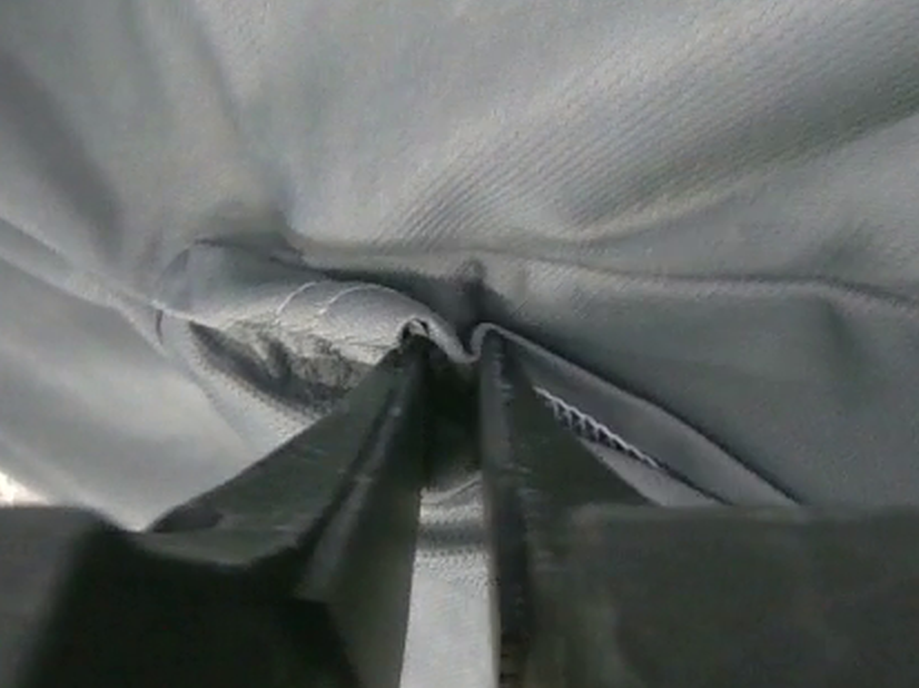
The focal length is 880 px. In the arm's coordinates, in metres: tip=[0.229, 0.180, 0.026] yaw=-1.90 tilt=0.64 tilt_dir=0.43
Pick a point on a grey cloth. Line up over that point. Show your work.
Grey cloth: at (201, 56)
Going straight down, the gripper lands at: (451, 360)
Offset right in the image ≈ -0.058 m
Offset up in the image ≈ 0.045 m
Image right, in the arm's axes = (cos(yaw), sin(yaw)) = (cos(-1.90), sin(-1.90)) = (-0.323, -0.946)
Image up, in the arm's axes = (-sin(yaw), cos(yaw)) = (0.946, -0.323)
Move = offset right × image right + offset up × image up = -0.058 × (-0.323, -0.946) + 0.045 × (0.946, -0.323) = (0.061, 0.040) m
Goal = tip + move = (0.229, 0.180) + (0.061, 0.040) = (0.290, 0.220) m
Length of the move = √(0.061² + 0.040²) = 0.073 m
Lined up already (within 0.02 m)? 0.073 ≥ 0.02, so no
